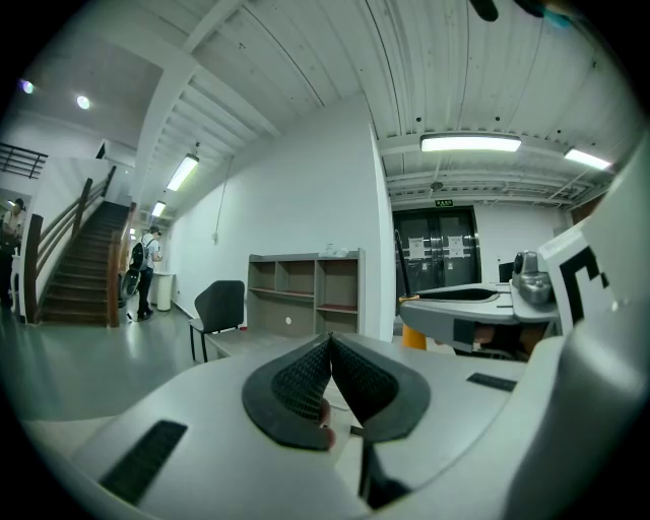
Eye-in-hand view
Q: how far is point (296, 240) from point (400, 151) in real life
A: Straight line: 1.64m.
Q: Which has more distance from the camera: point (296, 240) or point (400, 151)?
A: That's point (400, 151).
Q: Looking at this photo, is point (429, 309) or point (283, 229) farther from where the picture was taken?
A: My answer is point (283, 229).
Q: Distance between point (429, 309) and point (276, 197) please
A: About 1.36m apart.
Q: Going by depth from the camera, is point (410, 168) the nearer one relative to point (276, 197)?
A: no
